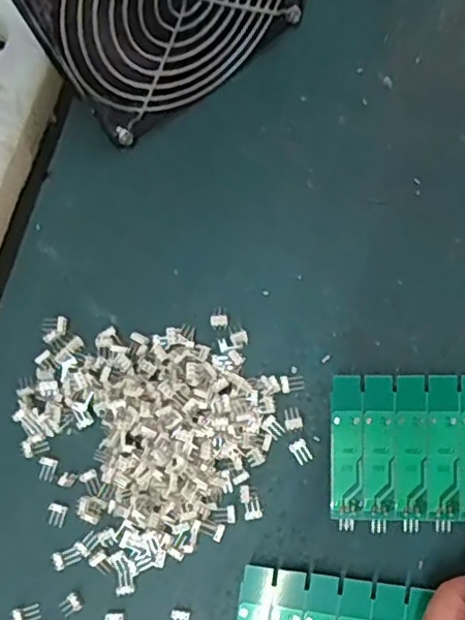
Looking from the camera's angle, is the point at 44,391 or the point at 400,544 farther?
the point at 44,391

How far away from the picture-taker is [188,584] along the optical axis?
26.5 cm

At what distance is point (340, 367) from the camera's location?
11.28 inches

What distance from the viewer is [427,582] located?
25.1 centimetres

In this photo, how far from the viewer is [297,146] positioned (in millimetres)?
322

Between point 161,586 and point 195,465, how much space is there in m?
0.056

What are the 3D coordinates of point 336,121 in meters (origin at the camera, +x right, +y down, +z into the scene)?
(0.054, -0.092, 0.324)

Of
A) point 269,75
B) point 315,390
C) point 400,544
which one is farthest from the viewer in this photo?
point 269,75

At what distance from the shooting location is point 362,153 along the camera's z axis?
31.8cm

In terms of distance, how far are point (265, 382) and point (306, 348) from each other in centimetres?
2.6

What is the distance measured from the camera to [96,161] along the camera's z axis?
1.095 feet

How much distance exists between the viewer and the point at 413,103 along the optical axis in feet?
1.049

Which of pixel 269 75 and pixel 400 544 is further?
pixel 269 75

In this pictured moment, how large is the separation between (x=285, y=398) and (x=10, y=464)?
13.0cm

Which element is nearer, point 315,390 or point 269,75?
point 315,390

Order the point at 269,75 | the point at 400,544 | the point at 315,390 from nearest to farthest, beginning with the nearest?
the point at 400,544 → the point at 315,390 → the point at 269,75

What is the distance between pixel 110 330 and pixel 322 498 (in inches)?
5.01

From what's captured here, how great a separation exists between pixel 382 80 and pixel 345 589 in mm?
247

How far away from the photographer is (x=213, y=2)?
11.48 inches

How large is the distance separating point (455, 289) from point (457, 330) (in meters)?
0.020

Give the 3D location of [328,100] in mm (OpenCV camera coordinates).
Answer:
(51, -103, 328)

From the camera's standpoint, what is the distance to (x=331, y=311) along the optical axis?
0.295 m

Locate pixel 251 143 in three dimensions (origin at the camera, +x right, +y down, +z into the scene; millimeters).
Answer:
(12, -80, 323)
